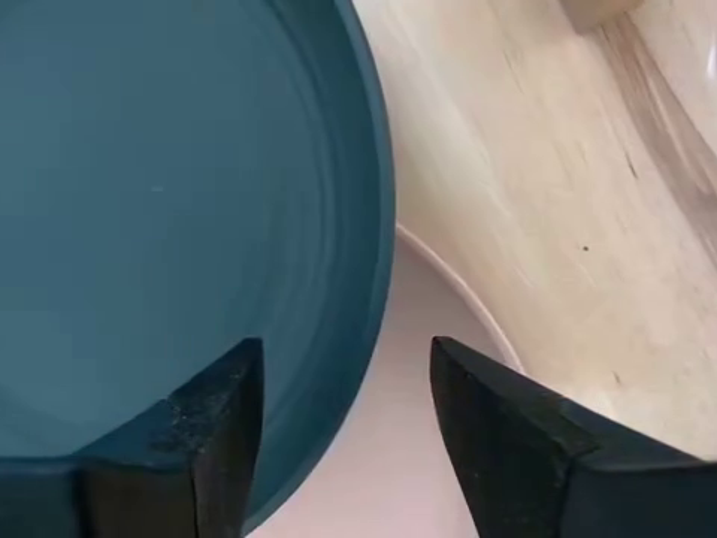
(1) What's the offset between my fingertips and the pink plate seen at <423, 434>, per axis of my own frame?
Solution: The fingertips need to go 1 in right, 2 in down and 1 in forward.
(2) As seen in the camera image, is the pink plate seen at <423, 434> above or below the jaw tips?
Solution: In the camera image, the pink plate seen at <423, 434> is below the jaw tips.
